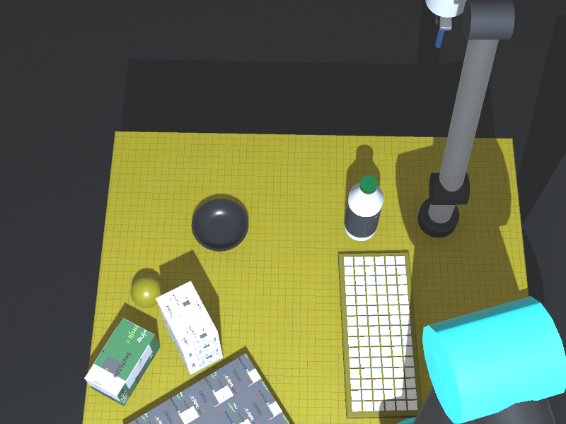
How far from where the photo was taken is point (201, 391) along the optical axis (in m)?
1.524

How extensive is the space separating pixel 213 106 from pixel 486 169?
1.153 meters

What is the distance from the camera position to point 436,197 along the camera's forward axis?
155.4 cm

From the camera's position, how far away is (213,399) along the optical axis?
4.981 ft

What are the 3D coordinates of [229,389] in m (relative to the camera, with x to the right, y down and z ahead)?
(-0.090, 0.299, 1.526)

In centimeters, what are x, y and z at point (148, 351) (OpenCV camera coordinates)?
(-22.9, 23.7, 153.2)

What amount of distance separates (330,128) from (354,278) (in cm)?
110.0

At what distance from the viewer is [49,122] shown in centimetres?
267.6

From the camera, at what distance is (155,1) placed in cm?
286.8

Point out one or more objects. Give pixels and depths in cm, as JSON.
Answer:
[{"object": "bowl", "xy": [220, 225], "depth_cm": 168.9}, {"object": "box", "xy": [122, 362], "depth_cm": 150.5}]

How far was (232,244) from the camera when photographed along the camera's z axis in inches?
65.51

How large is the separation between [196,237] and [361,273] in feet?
1.012

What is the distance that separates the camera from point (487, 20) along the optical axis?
1252 mm

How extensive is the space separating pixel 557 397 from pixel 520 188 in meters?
0.859

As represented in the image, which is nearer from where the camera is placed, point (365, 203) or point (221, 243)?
point (365, 203)

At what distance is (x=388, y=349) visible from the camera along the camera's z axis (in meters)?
1.575

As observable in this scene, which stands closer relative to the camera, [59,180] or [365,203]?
[365,203]
